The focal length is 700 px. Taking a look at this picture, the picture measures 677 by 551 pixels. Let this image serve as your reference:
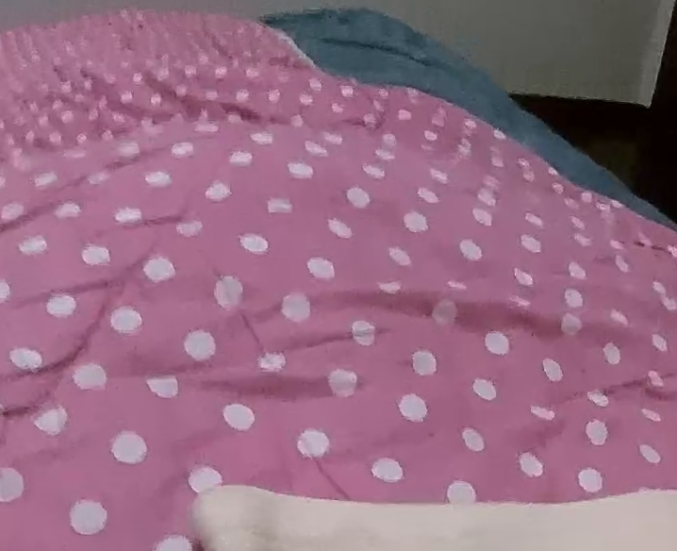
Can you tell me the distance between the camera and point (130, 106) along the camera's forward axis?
53.7cm

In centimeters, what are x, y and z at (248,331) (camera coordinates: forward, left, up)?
(22.5, 2.9, -1.8)

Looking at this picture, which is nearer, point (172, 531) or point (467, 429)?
point (172, 531)

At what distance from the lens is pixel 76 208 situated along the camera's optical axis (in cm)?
24.9

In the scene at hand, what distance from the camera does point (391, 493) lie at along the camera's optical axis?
0.200 m

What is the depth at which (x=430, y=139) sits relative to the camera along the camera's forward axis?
515 mm

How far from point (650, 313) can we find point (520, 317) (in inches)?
3.28

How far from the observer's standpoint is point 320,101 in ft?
1.697

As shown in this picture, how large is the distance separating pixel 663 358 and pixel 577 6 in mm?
2429

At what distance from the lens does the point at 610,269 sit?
0.319 metres

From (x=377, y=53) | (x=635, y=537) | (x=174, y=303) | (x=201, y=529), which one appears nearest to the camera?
(x=201, y=529)

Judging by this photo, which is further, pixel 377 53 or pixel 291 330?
pixel 377 53

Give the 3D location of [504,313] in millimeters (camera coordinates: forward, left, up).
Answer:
(267, -65, -13)

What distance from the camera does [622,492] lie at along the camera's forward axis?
0.738ft

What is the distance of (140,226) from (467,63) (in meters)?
0.792

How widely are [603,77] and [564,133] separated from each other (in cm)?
30.1

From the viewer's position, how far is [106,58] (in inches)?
26.25

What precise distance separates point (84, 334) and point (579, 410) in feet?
0.593

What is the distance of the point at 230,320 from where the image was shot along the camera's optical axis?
0.740 feet

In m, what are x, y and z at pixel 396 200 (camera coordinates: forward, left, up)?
(0.291, -0.024, 0.032)

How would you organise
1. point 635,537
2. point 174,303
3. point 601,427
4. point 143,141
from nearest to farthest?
point 635,537 → point 174,303 → point 601,427 → point 143,141

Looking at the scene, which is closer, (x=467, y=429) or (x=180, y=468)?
(x=180, y=468)

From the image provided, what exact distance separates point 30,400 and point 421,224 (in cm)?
16.8
